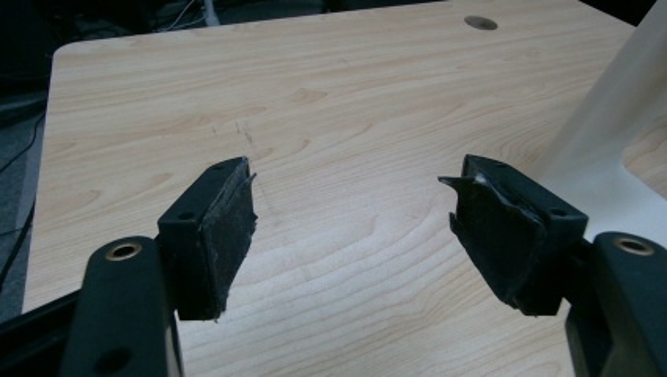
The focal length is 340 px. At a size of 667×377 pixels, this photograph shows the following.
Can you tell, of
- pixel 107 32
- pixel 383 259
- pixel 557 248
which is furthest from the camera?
pixel 107 32

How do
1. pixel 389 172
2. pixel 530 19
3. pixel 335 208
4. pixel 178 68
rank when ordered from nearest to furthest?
pixel 335 208, pixel 389 172, pixel 178 68, pixel 530 19

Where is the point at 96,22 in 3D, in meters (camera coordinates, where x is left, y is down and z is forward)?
(1.122, -0.788, 1.603)

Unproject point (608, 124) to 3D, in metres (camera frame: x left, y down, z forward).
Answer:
(-0.184, -0.043, 0.227)

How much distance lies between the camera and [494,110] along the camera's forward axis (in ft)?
1.181

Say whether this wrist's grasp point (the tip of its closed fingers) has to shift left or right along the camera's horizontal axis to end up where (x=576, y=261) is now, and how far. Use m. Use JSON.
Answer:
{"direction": "right", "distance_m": 0.047}

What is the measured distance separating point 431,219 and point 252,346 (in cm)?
15.3

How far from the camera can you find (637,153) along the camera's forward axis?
332mm

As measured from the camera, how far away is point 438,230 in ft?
0.830

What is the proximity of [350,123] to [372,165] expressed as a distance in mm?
58

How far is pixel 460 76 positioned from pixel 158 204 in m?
0.348

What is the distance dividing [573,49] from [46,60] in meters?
1.552

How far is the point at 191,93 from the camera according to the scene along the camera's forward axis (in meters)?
0.338

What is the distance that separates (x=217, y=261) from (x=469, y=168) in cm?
7.6

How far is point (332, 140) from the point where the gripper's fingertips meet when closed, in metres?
0.205

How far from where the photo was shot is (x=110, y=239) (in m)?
0.226

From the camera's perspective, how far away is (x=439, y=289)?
0.222 metres

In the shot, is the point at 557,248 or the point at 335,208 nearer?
the point at 557,248

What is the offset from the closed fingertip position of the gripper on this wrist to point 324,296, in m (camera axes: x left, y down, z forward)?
(0.010, 0.072, 0.105)

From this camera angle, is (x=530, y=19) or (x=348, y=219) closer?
(x=348, y=219)

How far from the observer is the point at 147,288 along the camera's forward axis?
0.061m

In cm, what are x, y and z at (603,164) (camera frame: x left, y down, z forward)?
(-22.4, -2.1, 28.2)

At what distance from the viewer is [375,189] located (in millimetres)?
274

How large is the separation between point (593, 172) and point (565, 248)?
26.5 centimetres

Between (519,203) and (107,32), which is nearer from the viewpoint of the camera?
(519,203)

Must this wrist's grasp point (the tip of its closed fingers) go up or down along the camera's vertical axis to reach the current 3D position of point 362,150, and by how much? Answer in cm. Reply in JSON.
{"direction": "up", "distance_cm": 3.0}

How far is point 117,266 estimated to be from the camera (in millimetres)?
66
